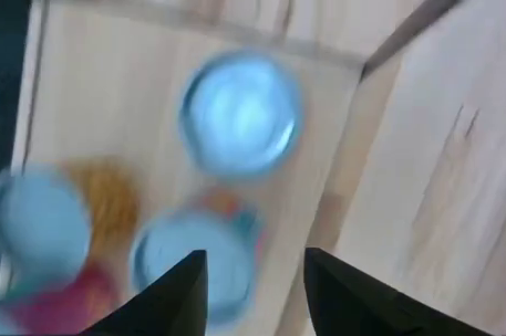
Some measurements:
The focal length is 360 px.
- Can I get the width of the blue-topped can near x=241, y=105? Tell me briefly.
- That'd be about 6.1cm.
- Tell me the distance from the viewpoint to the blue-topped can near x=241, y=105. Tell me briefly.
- Looks like 18.2cm.
